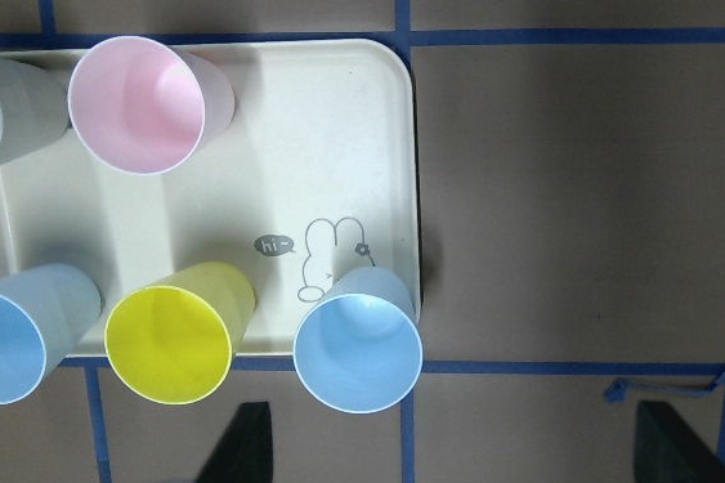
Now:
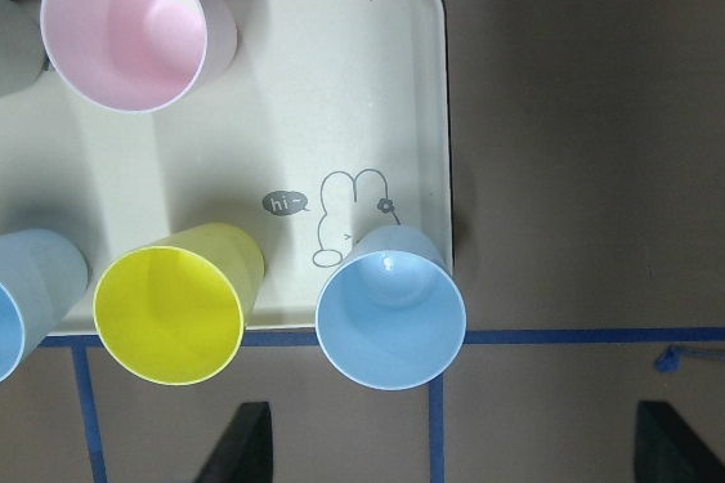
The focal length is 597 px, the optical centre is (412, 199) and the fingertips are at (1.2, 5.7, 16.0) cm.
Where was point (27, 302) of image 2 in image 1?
[48, 327]
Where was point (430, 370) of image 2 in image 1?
[392, 397]
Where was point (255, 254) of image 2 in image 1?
[246, 291]
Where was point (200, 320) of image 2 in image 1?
[196, 347]
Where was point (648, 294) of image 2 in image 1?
[597, 331]
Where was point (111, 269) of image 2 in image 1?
[121, 303]
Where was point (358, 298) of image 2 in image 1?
[334, 330]
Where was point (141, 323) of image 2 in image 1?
[145, 350]
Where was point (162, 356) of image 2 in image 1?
[163, 378]
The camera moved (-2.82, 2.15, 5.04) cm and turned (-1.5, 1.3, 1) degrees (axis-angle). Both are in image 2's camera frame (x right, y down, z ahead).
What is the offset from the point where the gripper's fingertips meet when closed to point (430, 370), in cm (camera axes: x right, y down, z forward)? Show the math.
In image 1: (392, 397)
Lens distortion: small
Without the rotation = (392, 397) rotated by (1.5, -1.3, -1) degrees = (382, 380)
Parallax in x = 382 - 430 = -48 px
Pixels from centre = 382 - 412 = -30 px
Depth = (focal length * move right - pixels from centre * move ahead) / parallax = (597 * (-2.82) - (-30) * 5.04) / (-48) = (-1683.54 - (-151.2)) / (-48) = -1532.34 / (-48) = 31.9 cm
Right of the camera = (x - centre x) * depth / focal length = (430 - 412) * 31.9 / 597 = 1.0 cm
Down from the camera = (y - centre y) * depth / focal length = (370 - 199) * 31.9 / 597 = 9.1 cm
From the fingertips = (right, down, depth) - fingertips = (1.0, 9.1, 31.9) - (1.2, 5.7, 16.0) = (-0.2, 3.4, 15.9) cm
Is that point where the fingertips would close? no
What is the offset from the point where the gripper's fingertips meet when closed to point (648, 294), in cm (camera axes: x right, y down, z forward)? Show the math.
In image 1: (597, 331)
Lens distortion: small
Without the rotation = (597, 331) rotated by (1.5, -1.3, -1) degrees = (583, 311)
Parallax in x = 583 - 648 = -65 px
Pixels from centre = 583 - 412 = 171 px
Depth = (focal length * move right - pixels from centre * move ahead) / parallax = (597 * (-2.82) - 171 * 5.04) / (-65) = (-1683.54 - 861.84) / (-65) = -2545.38 / (-65) = 39.2 cm
Right of the camera = (x - centre x) * depth / focal length = (648 - 412) * 39.2 / 597 = 15.5 cm
Down from the camera = (y - centre y) * depth / focal length = (294 - 199) * 39.2 / 597 = 6.2 cm
From the fingertips = (right, down, depth) - fingertips = (15.5, 6.2, 39.2) - (1.2, 5.7, 16.0) = (14.3, 0.5, 23.2) cm
Is that point where the fingertips would close? no
